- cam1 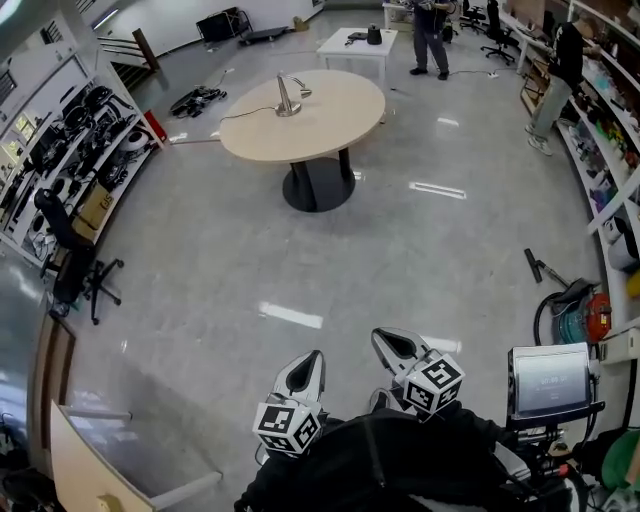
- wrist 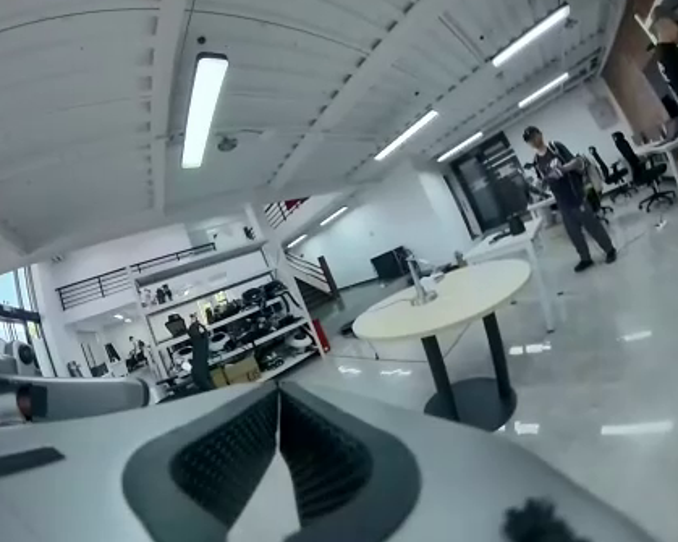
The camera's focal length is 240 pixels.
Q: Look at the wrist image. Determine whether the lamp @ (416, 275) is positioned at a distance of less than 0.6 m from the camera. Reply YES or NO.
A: NO.
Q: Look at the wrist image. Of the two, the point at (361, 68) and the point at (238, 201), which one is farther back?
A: The point at (238, 201).
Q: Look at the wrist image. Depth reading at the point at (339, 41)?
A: 1.73 m.
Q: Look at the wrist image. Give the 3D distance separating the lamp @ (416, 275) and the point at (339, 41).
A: 2.16 m.
